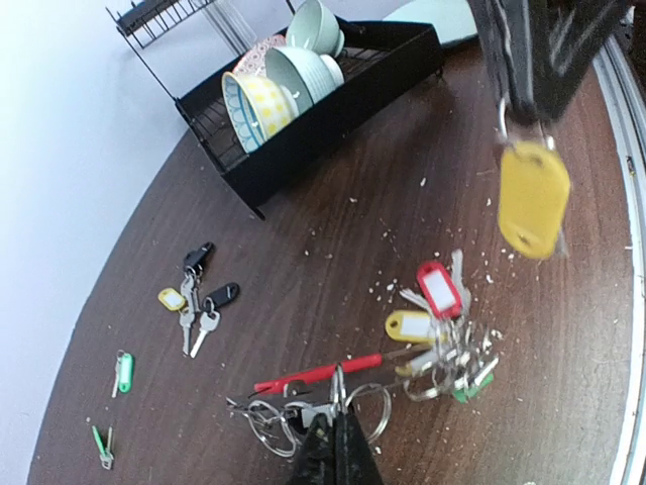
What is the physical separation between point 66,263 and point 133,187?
0.617 ft

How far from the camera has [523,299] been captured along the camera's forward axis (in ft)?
0.678

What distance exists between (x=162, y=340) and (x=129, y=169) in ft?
1.208

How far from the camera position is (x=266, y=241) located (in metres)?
0.345

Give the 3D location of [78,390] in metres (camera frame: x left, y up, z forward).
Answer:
(0.380, -0.205, 0.380)

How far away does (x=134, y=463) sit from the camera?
0.274 meters

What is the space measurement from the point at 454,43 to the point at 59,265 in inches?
27.25

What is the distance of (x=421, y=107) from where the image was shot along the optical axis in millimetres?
349

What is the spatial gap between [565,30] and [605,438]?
0.696 ft

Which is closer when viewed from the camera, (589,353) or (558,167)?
(558,167)

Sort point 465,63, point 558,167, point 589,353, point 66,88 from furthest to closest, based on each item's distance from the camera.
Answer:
point 66,88 → point 465,63 → point 589,353 → point 558,167

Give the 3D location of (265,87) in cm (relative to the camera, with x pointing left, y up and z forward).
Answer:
(6.6, 16.2, 30.2)

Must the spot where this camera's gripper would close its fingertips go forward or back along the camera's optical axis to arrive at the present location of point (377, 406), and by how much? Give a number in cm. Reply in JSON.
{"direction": "forward", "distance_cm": 12.3}

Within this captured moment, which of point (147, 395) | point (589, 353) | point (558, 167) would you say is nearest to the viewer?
point (558, 167)

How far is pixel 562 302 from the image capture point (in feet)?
0.630

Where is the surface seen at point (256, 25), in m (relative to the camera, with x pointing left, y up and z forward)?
(0.173, 0.517, 0.644)

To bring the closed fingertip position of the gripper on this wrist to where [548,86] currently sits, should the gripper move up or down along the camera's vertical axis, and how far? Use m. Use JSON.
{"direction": "up", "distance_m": 0.094}

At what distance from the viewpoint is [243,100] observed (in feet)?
1.211

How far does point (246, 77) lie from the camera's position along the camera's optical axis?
0.301m

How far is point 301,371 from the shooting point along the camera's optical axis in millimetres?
254

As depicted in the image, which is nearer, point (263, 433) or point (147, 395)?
point (263, 433)

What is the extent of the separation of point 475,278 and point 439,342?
0.054 metres

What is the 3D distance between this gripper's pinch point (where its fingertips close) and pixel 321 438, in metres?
0.019

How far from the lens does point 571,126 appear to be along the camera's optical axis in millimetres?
251

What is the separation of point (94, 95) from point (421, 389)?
0.653 m

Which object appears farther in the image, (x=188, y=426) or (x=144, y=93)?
(x=144, y=93)

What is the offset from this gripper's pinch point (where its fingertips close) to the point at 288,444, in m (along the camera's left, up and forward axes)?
(0.035, -0.092, 0.134)
